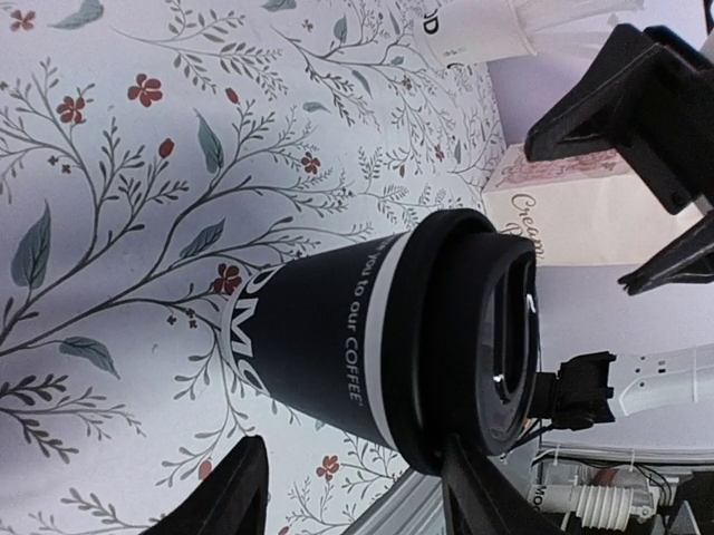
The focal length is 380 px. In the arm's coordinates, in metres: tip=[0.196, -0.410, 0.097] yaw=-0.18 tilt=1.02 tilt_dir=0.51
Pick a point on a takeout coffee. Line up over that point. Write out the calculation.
Takeout coffee: at (336, 347)
Going straight down, the gripper lands at: (192, 397)
Error right in the picture: about 0.003 m
Error up in the picture: about 0.029 m
Picture right, in the arm's axes = (cos(yaw), sin(yaw)) = (cos(-0.18), sin(-0.18)) = (0.984, -0.179)
Picture up, in the arm's axes = (-sin(yaw), cos(yaw)) = (0.179, 0.984)
Move = error right * picture right + error up * picture up = 0.003 * (0.984, -0.179) + 0.029 * (0.179, 0.984) = (0.008, 0.028) m
Target = tip + move = (0.196, -0.410) + (0.008, 0.028) = (0.204, -0.382) m
Length of the move = sqrt(0.008^2 + 0.028^2) = 0.029 m
Lined up already (within 0.02 m)? 0.029 >= 0.02, so no
